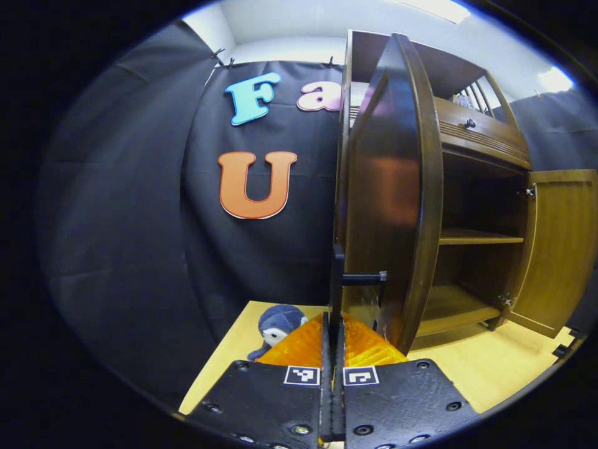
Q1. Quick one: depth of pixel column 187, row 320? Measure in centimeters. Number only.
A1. 66.5

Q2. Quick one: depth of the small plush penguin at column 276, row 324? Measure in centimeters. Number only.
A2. 30.0

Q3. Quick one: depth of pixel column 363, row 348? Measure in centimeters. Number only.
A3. 7.8

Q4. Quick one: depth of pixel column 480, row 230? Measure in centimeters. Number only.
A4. 45.6

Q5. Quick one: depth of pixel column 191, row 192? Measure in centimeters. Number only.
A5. 75.1

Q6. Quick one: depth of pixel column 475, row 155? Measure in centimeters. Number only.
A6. 27.8

